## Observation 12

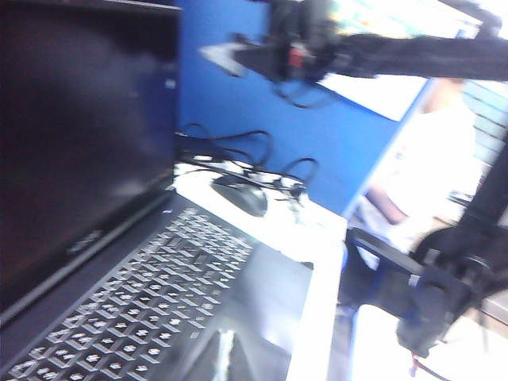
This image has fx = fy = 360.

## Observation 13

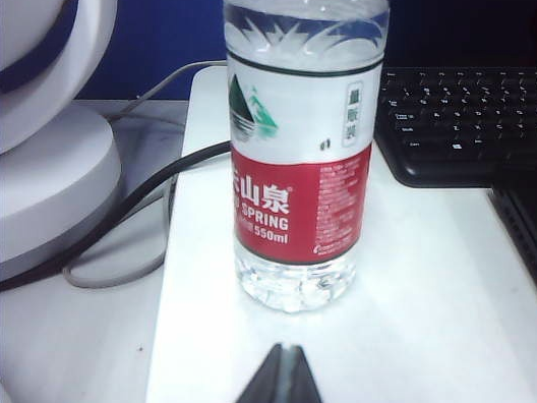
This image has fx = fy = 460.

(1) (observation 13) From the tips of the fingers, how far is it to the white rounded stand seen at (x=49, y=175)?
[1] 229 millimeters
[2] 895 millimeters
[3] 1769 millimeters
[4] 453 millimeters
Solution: [1] 229 millimeters
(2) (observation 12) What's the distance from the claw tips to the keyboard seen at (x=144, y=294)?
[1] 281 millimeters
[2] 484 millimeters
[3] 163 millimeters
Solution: [1] 281 millimeters
